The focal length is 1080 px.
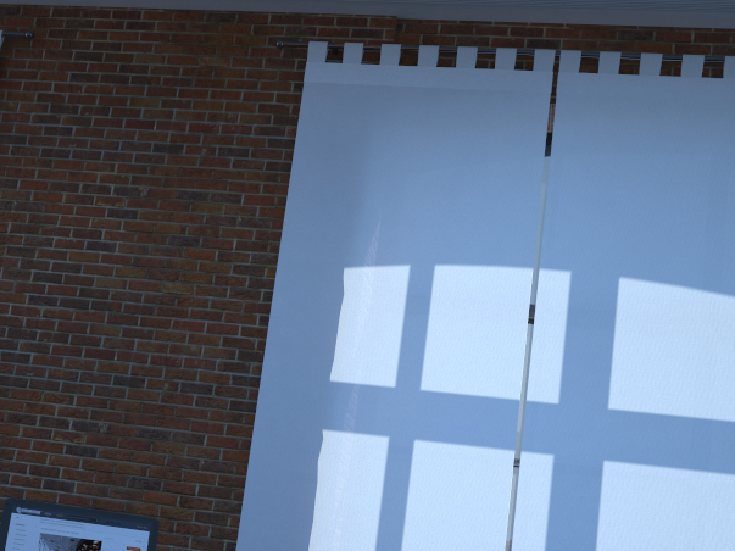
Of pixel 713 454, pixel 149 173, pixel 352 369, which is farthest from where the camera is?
pixel 149 173

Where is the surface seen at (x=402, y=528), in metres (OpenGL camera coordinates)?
(0.17, -1.23, -5.18)

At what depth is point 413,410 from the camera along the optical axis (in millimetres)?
5336

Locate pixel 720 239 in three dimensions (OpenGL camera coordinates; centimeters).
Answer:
(172, 17, -537)

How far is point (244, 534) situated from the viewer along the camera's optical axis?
208 inches

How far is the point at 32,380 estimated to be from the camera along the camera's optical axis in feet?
18.8

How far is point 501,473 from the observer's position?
519 centimetres

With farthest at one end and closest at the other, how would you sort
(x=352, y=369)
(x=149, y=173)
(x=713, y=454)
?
(x=149, y=173) → (x=352, y=369) → (x=713, y=454)

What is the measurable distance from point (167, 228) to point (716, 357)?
290 centimetres

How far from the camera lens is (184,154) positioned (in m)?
5.99

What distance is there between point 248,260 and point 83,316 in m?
0.95

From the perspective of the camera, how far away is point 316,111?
19.2ft

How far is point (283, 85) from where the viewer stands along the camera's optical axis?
19.7ft

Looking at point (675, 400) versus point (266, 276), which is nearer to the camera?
point (675, 400)

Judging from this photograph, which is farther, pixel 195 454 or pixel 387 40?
pixel 387 40

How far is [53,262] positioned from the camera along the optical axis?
592 cm

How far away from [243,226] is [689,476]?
2.60 m

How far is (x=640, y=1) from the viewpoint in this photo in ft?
18.4

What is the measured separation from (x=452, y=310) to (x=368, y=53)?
155 cm

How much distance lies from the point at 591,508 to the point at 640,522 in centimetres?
23

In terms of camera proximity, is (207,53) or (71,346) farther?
(207,53)

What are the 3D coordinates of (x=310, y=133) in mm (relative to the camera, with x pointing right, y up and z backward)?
(-308, 754, -5834)

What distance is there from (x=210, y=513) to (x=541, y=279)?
2.05 meters
